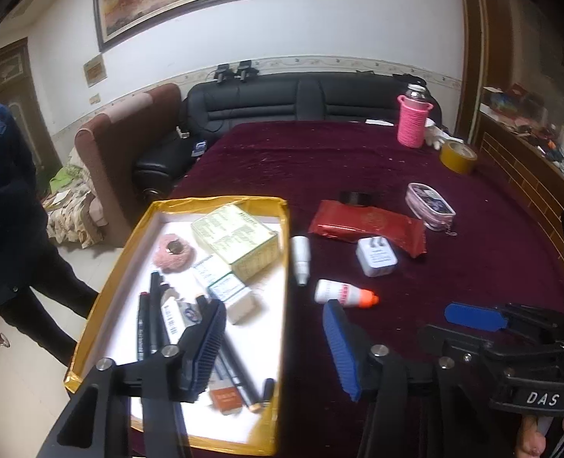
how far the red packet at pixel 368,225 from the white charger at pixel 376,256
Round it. Around 0.06 metres
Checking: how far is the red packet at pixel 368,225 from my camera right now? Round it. Around 0.31 metres
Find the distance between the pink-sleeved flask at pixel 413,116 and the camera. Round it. Around 0.51 metres
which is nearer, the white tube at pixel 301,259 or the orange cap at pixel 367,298 The orange cap
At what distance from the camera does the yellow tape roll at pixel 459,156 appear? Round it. Around 0.45 metres
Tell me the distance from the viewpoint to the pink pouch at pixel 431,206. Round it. Around 0.33 metres
